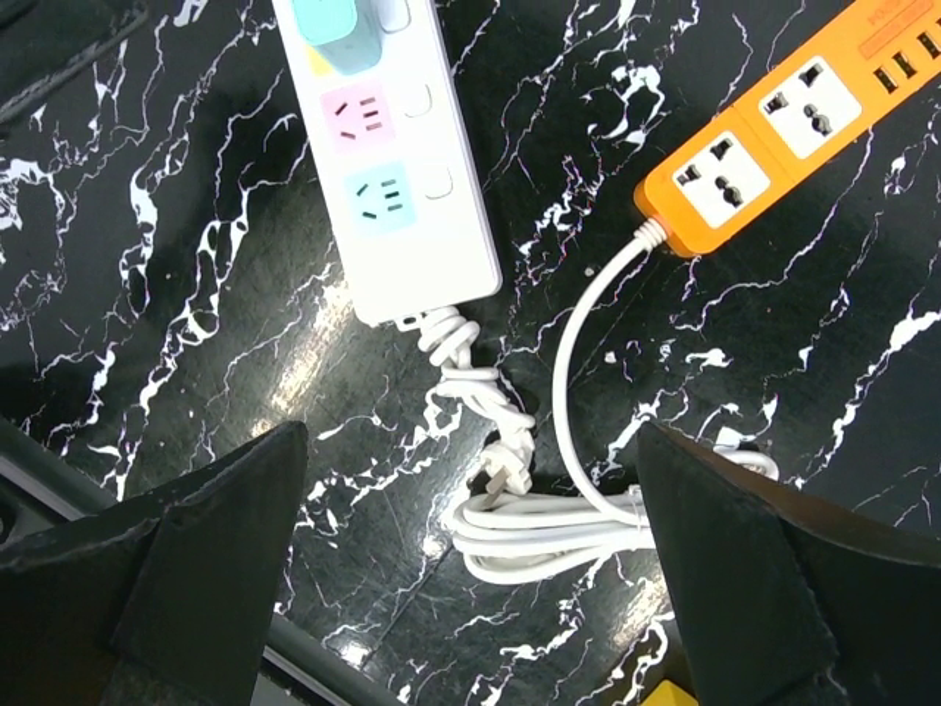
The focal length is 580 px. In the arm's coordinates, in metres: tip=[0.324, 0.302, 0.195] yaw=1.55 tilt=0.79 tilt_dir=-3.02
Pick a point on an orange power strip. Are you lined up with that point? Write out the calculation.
Orange power strip: pixel (877, 52)
Going straight down, the gripper lands at: (517, 364)
Gap right in the image ≈ 0.164 m
Gap up in the image ≈ 0.145 m
Image right, in the arm's axes = (cos(yaw), sin(yaw)) = (cos(1.55), sin(1.55)) = (0.021, 1.000)
Image up, in the arm's axes = (-sin(yaw), cos(yaw)) = (-1.000, 0.021)
Move = gap right × image right + gap up × image up = 0.164 × (0.021, 1.000) + 0.145 × (-1.000, 0.021) = (-0.142, 0.167) m
Goal = tip + move = (0.324, 0.302) + (-0.142, 0.167) = (0.182, 0.469) m
Distance to move = √((-0.142)² + 0.167²) = 0.219 m
Lined up (within 0.02 m)? 0.219 ≥ 0.02, so no
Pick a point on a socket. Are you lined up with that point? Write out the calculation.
Socket: pixel (358, 113)
Going straight down, the gripper lands at: (517, 364)
Gap right in the image ≈ -0.078 m
Gap up in the image ≈ 0.130 m
Image right, in the arm's axes = (cos(yaw), sin(yaw)) = (cos(1.55), sin(1.55)) = (0.021, 1.000)
Image up, in the arm's axes = (-sin(yaw), cos(yaw)) = (-1.000, 0.021)
Move = gap right × image right + gap up × image up = -0.078 × (0.021, 1.000) + 0.130 × (-1.000, 0.021) = (-0.132, -0.075) m
Goal = tip + move = (0.324, 0.302) + (-0.132, -0.075) = (0.192, 0.227) m
Distance to move = √((-0.132)² + (-0.075)²) = 0.152 m
Lined up (within 0.02 m)? 0.152 ≥ 0.02, so no
